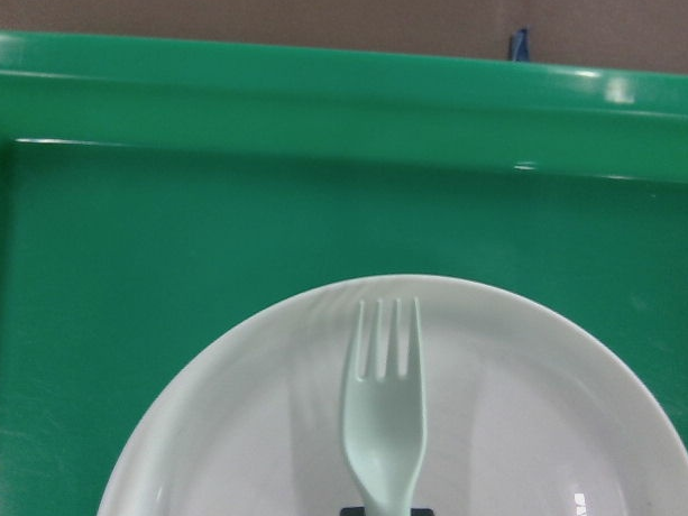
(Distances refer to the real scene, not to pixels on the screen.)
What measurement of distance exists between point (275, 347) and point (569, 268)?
0.335 feet

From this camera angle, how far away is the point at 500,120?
0.15 metres

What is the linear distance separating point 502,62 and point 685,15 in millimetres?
90

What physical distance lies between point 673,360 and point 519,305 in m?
0.06

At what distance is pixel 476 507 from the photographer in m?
0.17

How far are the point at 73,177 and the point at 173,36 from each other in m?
0.06

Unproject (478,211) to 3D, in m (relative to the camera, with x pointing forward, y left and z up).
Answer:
(0.178, -0.046, 0.016)

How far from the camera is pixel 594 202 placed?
0.585 feet

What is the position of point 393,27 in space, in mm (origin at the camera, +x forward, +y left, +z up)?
(183, -17, 81)

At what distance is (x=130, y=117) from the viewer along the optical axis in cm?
16.3

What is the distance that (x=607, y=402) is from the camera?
165 mm

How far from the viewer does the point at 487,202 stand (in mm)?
178

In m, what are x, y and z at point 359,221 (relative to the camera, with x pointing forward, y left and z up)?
(0.177, -0.005, 0.012)

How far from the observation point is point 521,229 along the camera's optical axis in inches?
6.99

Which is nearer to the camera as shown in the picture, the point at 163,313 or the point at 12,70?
the point at 12,70

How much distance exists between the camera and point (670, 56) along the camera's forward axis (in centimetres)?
18.3

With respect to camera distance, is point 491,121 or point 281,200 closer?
point 491,121

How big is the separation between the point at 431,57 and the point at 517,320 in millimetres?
84

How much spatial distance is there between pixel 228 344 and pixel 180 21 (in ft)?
0.37

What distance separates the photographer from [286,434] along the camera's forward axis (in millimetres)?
167

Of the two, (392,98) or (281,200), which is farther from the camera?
(281,200)
